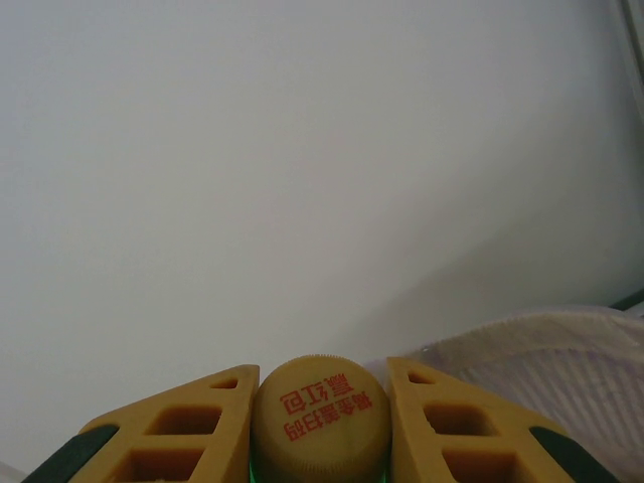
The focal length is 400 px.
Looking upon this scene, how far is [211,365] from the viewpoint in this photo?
515mm

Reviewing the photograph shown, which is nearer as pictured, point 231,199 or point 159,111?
point 159,111

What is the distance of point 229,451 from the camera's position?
2.34 inches

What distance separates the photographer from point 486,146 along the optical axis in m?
0.40

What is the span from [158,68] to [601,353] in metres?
0.37

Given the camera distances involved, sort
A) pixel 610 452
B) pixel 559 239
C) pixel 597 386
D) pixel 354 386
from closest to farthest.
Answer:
pixel 354 386, pixel 597 386, pixel 610 452, pixel 559 239

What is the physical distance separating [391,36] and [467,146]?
0.13 m

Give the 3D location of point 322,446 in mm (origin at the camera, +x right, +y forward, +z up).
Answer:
(1, 69, -36)

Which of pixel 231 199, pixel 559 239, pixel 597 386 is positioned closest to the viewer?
pixel 597 386

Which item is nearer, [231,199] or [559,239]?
[231,199]

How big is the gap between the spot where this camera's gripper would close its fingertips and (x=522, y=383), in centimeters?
14.3

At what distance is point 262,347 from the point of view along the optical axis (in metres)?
0.51

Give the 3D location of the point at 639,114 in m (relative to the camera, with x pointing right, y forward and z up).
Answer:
(0.316, 0.389, 0.123)

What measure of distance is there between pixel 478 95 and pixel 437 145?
5.8 cm

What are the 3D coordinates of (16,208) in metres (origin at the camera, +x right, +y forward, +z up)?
(-0.306, 0.396, 0.031)

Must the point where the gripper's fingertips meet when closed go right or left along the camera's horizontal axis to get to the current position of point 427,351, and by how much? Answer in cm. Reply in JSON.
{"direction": "right", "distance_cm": 5.3}

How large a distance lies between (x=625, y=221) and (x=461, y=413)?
19.63 inches

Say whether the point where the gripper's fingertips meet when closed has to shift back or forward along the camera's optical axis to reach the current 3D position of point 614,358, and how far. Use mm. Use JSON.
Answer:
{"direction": "forward", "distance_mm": 64}

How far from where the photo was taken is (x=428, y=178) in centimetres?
41.0

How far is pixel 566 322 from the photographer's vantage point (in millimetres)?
164

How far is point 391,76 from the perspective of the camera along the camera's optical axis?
0.36m

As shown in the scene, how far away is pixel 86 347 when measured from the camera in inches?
19.23

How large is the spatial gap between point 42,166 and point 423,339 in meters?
0.47

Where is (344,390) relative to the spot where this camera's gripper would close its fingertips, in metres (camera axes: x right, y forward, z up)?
(0.004, -0.017, 0.004)

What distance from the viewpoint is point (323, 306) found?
0.48 m

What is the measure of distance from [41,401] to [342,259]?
453 millimetres

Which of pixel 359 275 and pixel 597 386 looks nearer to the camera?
pixel 597 386
